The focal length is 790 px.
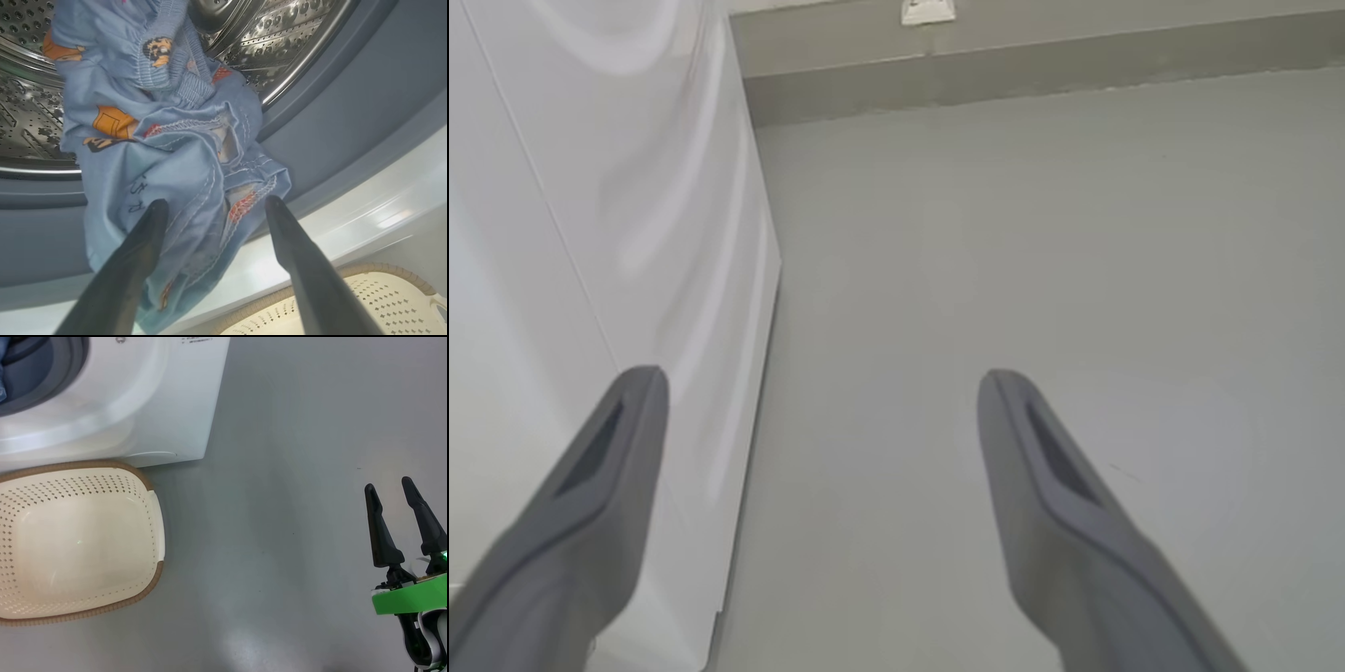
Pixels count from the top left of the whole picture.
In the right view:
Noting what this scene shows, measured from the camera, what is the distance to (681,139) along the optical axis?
0.50 m

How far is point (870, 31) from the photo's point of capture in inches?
44.35

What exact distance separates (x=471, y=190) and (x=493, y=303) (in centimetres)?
4.5

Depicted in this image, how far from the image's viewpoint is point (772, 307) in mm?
765

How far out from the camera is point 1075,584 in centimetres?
8.0

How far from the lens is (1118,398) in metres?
0.66

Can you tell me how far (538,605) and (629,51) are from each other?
1.332 feet

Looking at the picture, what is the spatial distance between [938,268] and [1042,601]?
0.74 metres

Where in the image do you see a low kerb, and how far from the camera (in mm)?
(1217, 22), 1036 mm

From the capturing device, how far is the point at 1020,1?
1.16 metres

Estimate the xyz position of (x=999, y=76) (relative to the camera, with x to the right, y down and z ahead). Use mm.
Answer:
(134, -349, 1073)

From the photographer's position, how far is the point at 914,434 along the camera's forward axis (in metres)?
0.65

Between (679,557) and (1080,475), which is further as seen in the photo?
(679,557)

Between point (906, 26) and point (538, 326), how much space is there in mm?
947

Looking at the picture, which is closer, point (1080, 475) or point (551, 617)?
point (551, 617)

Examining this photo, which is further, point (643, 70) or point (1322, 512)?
point (1322, 512)

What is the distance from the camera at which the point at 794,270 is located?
84.5 cm

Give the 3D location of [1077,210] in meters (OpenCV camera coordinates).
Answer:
(0.192, -0.135, 0.875)
